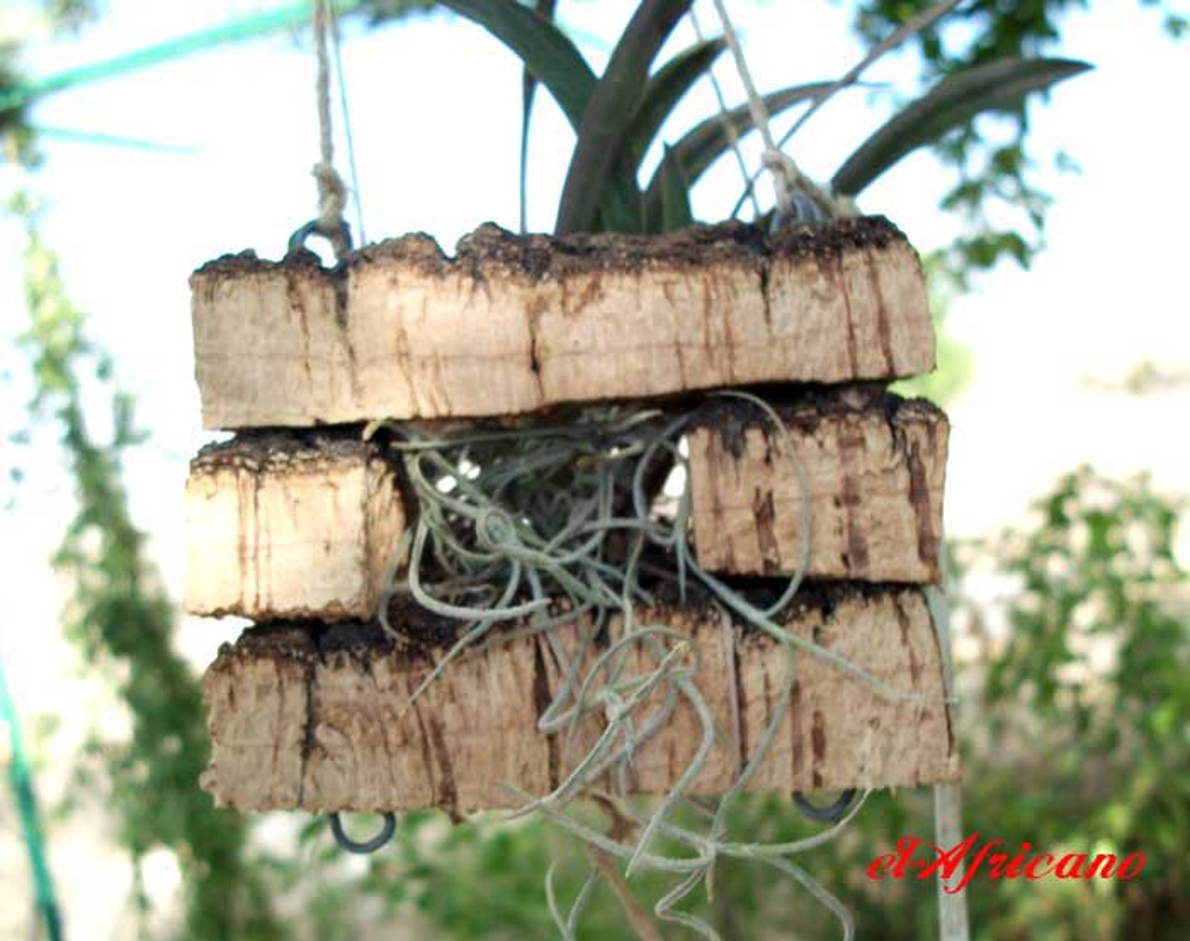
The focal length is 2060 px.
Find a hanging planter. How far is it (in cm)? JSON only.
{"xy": [575, 394], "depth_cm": 46.3}
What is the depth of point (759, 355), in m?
0.461
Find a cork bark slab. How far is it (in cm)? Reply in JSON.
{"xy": [504, 690], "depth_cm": 47.3}
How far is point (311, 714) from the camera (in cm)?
47.5
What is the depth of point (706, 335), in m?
0.461
